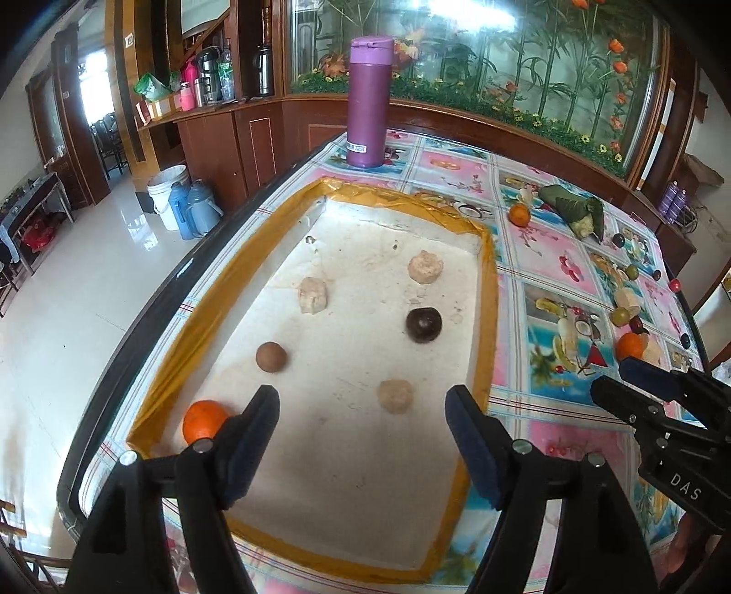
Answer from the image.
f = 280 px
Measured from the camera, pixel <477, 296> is 23.6 cm away.
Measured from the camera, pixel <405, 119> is 98.5 cm away.
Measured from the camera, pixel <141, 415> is 12.1 cm away.
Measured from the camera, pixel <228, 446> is 6.9 cm away.
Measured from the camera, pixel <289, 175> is 35.2 cm away.
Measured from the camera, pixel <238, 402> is 17.1 cm away.
